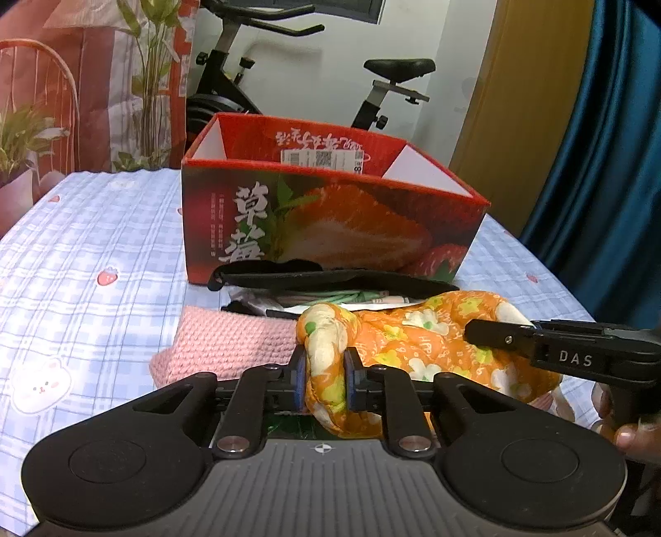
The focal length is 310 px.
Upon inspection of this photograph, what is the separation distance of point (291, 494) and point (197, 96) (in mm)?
1180

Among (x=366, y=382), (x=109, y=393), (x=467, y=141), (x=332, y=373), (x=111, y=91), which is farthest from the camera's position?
(x=467, y=141)

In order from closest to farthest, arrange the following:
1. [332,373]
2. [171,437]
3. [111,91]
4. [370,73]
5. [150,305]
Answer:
[171,437], [332,373], [150,305], [111,91], [370,73]

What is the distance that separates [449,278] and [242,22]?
3.450 feet

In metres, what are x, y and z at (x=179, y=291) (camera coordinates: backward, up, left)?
(-0.273, -0.011, 0.138)

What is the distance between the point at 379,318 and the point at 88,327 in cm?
24.6

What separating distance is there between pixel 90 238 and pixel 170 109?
67.7 centimetres

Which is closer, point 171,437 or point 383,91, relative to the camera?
point 171,437

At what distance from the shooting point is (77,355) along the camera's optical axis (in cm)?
18.9

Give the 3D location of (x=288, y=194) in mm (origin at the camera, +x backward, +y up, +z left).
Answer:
(-243, 69, 28)

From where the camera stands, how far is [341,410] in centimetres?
12.4

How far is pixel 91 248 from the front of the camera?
0.289m

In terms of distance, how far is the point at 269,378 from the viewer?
0.097 m

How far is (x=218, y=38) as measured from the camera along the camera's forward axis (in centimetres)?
83.2

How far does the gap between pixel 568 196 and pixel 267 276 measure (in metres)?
0.923

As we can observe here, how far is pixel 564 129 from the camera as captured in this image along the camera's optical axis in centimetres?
59.6

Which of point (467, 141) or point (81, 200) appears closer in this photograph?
point (81, 200)

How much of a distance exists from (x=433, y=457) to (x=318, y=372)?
7.7cm

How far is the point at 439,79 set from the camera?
0.967m

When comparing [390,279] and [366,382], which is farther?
[390,279]

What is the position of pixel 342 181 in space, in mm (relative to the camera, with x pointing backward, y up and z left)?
(-243, 80, -15)

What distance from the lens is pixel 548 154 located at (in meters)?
0.654

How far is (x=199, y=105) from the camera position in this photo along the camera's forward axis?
0.907 m
